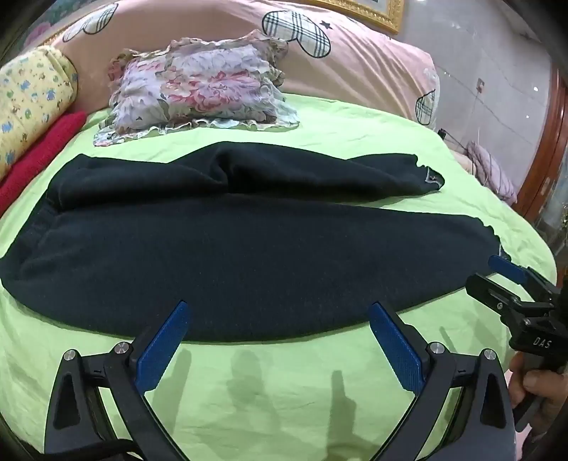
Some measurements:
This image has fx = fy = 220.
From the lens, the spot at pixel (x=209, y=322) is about 13.7 centimeters away.
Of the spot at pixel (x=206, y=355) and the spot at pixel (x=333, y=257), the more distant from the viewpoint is the spot at pixel (x=333, y=257).
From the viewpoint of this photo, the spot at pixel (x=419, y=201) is 25.4 centimeters away.
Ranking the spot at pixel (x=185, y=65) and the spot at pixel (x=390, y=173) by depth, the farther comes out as the spot at pixel (x=185, y=65).
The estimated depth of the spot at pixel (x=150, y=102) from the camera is 35.4 centimeters.
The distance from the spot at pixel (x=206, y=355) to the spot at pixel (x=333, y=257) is 12.6 centimeters.
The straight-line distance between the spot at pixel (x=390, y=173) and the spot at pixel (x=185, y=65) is 49.0 centimeters.
